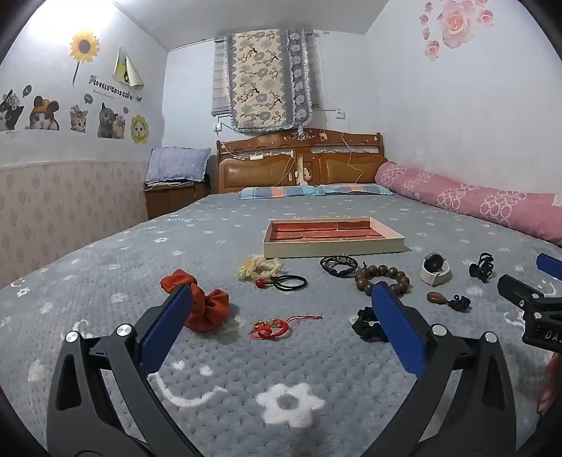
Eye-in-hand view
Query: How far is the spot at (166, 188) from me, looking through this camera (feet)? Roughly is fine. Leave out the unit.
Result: 6
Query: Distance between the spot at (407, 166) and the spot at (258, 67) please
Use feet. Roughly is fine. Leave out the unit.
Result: 6
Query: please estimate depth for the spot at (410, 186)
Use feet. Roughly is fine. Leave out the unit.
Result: 4
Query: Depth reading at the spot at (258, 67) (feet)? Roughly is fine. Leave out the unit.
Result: 6
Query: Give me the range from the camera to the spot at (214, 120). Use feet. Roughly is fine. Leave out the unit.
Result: 7
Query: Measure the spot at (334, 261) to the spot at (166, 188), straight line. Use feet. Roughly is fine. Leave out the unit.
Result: 6
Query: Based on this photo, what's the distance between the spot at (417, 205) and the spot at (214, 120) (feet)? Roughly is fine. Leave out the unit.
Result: 7
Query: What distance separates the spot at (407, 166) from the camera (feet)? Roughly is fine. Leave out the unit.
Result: 6
